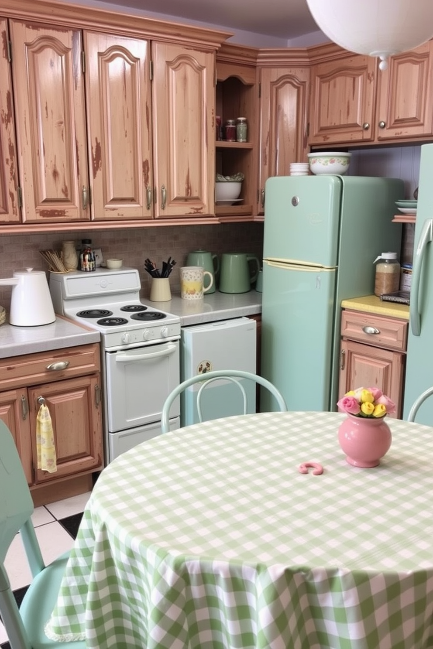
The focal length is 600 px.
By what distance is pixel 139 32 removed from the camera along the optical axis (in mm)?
2982

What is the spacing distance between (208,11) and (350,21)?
2374 millimetres

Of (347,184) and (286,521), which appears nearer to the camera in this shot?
(286,521)

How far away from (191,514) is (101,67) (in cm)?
235

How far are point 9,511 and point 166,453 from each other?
460 mm

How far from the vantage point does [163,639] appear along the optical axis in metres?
1.17

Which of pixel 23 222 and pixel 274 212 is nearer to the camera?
pixel 23 222

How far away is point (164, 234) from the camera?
372cm

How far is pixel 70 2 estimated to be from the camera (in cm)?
310

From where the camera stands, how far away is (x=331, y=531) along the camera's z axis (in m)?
1.30

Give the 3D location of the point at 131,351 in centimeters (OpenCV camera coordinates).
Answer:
(-41, 13, 291)

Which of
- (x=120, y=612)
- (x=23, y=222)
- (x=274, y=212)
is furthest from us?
(x=274, y=212)

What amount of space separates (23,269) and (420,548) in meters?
2.53

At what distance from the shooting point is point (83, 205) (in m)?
2.98

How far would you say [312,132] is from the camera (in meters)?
3.59

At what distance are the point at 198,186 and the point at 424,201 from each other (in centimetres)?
123

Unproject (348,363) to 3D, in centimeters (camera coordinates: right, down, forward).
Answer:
(71, 21, 323)

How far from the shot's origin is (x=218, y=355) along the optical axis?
3.20 m

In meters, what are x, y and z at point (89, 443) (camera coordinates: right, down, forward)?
(-0.62, 0.58, 2.92)

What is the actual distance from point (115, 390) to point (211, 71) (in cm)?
181

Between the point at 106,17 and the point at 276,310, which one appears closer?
the point at 106,17

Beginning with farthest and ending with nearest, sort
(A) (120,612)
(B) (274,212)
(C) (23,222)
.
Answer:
1. (B) (274,212)
2. (C) (23,222)
3. (A) (120,612)

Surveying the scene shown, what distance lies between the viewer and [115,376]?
2873 mm
